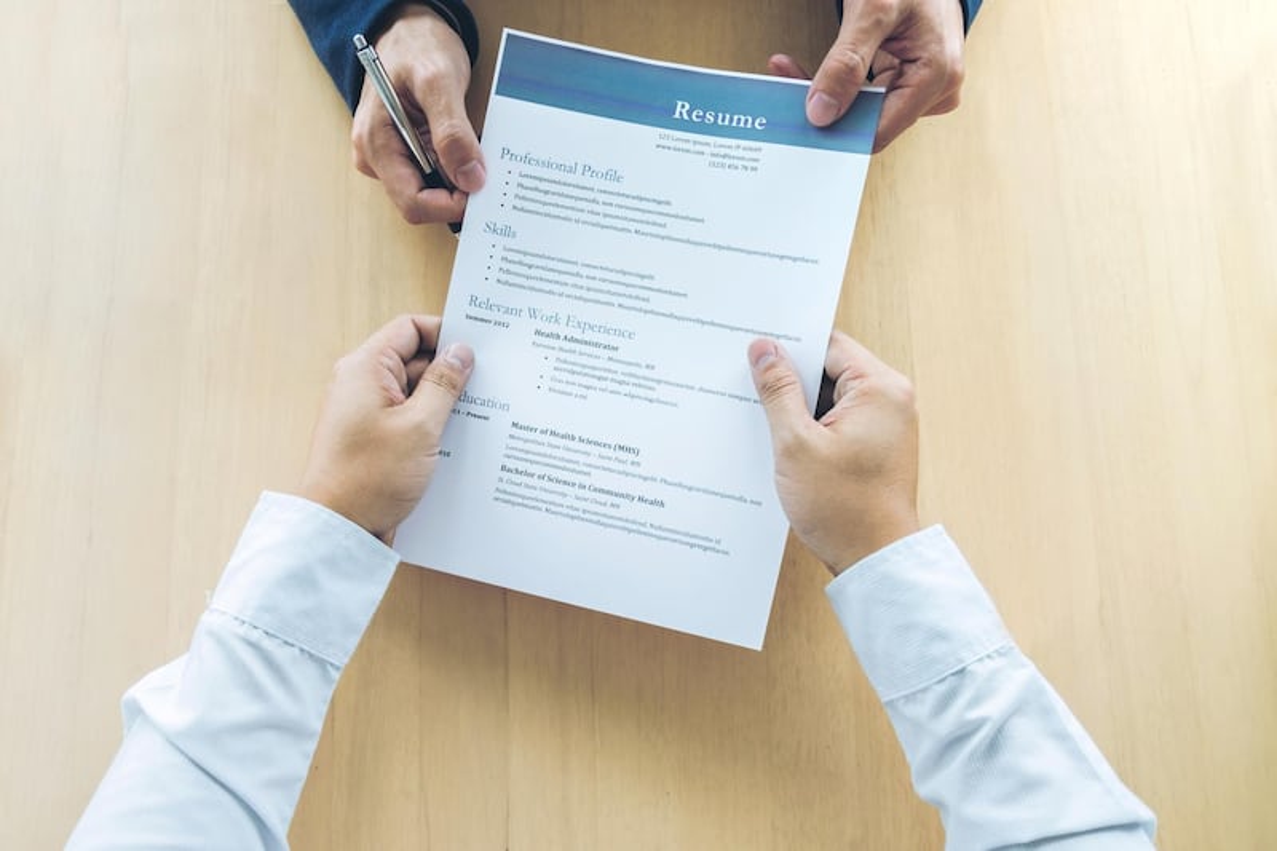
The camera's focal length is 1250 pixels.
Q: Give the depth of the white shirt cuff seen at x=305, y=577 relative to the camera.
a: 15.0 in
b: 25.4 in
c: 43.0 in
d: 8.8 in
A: b
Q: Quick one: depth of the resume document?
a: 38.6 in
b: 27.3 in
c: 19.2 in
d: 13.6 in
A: b
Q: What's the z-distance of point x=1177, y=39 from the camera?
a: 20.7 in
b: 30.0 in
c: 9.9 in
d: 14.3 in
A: b
